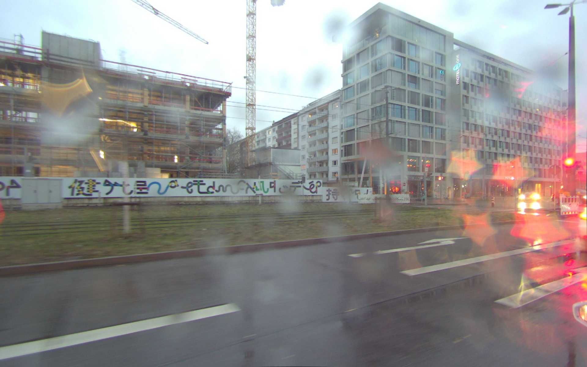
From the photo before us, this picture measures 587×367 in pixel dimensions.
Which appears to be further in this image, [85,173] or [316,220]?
[85,173]

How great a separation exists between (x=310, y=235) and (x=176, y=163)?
38932mm

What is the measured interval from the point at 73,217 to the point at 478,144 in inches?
2997

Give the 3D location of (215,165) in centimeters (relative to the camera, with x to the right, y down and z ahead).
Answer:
(-1198, -292, 4525)

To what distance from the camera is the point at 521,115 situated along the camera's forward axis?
7845cm

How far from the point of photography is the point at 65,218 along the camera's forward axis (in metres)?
14.6

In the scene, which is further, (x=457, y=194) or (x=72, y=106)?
(x=457, y=194)

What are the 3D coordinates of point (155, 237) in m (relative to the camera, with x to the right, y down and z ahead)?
(-3.81, 1.35, 8.18)

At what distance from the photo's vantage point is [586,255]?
7317 millimetres

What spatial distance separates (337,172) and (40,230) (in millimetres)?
69861

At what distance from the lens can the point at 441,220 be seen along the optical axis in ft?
39.3

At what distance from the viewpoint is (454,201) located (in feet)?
97.0

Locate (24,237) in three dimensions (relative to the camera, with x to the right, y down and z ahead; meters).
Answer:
(-8.37, 1.52, 9.29)

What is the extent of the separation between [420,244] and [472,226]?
16.6 ft

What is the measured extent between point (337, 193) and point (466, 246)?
35.5 m

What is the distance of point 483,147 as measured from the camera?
69.5 meters

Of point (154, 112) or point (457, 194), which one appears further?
point (457, 194)

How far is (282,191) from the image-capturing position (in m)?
39.6

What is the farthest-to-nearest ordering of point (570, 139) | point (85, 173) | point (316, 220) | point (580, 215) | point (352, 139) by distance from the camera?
point (352, 139), point (85, 173), point (570, 139), point (316, 220), point (580, 215)

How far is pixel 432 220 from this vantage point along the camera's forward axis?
12.0 meters

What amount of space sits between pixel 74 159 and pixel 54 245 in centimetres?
3661

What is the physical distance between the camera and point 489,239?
8414 mm

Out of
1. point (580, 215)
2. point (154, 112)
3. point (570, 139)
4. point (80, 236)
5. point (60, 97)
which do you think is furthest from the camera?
point (154, 112)
